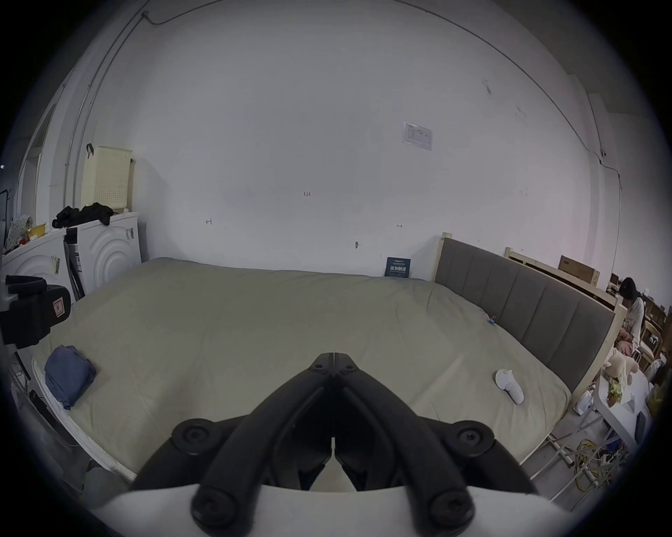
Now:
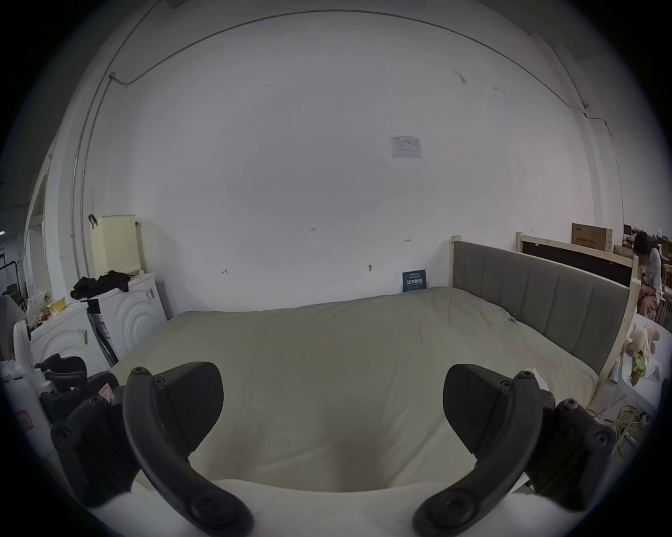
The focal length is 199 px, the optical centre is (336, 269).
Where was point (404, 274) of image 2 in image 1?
[389, 259]
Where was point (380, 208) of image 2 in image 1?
[379, 188]
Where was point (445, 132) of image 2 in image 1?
[459, 134]
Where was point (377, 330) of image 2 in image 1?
[353, 304]
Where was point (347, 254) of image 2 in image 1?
[336, 226]
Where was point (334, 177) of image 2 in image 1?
[339, 148]
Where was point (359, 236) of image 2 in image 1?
[352, 211]
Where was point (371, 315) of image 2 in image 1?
[349, 289]
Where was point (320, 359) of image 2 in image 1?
[289, 321]
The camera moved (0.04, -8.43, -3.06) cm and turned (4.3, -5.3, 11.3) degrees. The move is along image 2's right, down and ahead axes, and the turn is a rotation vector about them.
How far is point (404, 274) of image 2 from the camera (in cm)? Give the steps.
Match in image 1: (389, 259)
Lens distortion: small
With the camera's turn undone = (389, 259) rotated by (-4.3, 5.3, -11.3) degrees = (407, 261)
Shift in y = 261 − 274 = -13 px
Pixels from centre = 261 − 269 = -8 px
Depth = (focal length × move down − pixels from centre × move ahead) ÷ shift = (199 × (-8.43) − (-8) × (-3.06)) ÷ (-13) = (-1677.57 − 24.48) ÷ (-13) = -1702.05 ÷ (-13) = 130.9 cm
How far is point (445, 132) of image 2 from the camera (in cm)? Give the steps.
Match in image 1: (459, 134)
Lens distortion: too large to triangulate
Depth by eye ≈ 108.3 cm
